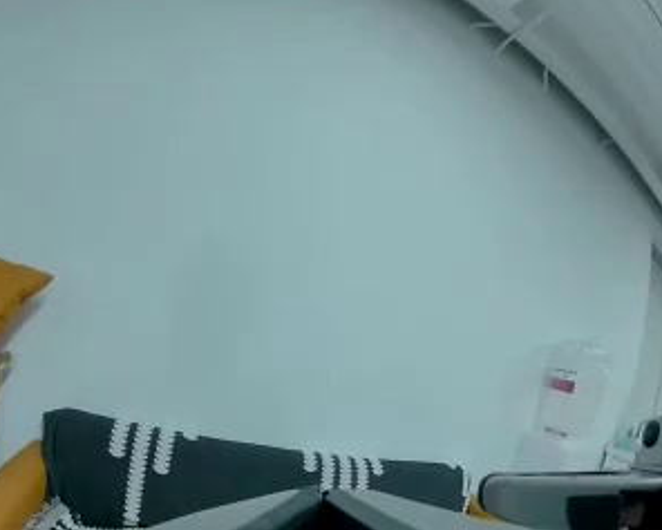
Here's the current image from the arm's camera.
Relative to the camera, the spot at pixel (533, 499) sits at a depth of 0.133 m.
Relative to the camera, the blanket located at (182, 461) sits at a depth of 0.778 m.
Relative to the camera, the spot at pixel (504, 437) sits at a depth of 1.323 m.
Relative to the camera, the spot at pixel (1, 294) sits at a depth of 0.582 m.
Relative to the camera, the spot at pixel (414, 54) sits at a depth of 1.352 m.
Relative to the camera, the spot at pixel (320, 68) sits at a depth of 1.171 m.
